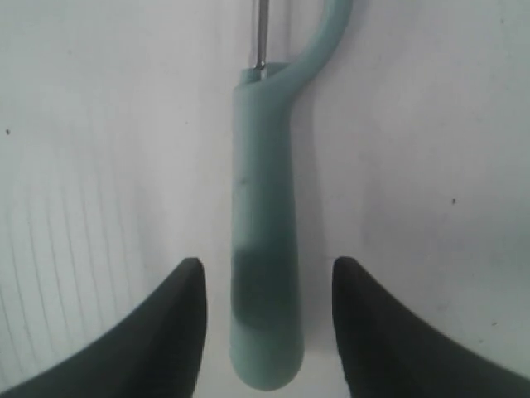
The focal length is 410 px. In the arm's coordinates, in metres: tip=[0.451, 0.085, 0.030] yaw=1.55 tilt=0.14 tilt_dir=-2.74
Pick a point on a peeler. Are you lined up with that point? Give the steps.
Peeler: pixel (263, 208)
Where the gripper would land: (270, 285)
Offset right in the picture ≈ -0.002 m
Offset up in the picture ≈ 0.024 m
Picture right, in the arm's axes = (cos(yaw), sin(yaw)) = (cos(1.55), sin(1.55)) = (0.021, 1.000)
Picture up, in the arm's axes = (-sin(yaw), cos(yaw)) = (-1.000, 0.021)
Move = offset right * picture right + offset up * picture up = -0.002 * (0.021, 1.000) + 0.024 * (-1.000, 0.021) = (-0.024, -0.001) m
Target = tip + move = (0.451, 0.085) + (-0.024, -0.001) = (0.427, 0.084) m
Length of the move = sqrt((-0.024)^2 + (-0.001)^2) = 0.024 m
Lined up (within 0.02 m)? 0.024 >= 0.02, so no
